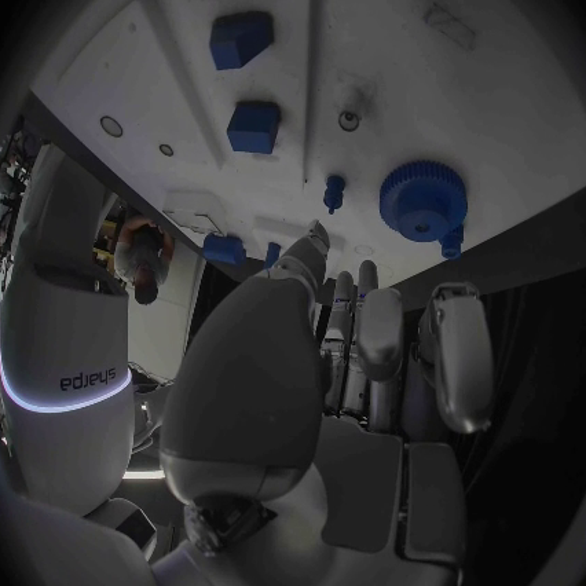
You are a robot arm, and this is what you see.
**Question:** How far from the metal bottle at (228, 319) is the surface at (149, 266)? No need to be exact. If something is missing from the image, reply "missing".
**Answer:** missing

